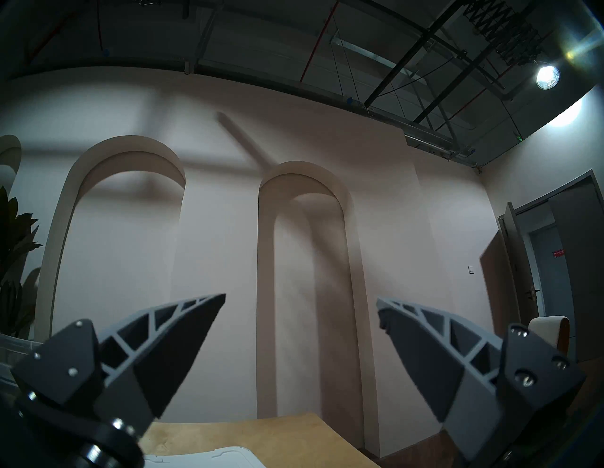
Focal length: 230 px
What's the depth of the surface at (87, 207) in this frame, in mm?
1368 mm
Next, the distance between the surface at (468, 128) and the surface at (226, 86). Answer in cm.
348.4 cm
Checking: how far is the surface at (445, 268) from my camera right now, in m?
2.332 m
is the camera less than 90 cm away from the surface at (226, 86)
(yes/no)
no
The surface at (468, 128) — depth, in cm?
312.3 cm
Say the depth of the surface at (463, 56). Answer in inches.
63.4 in
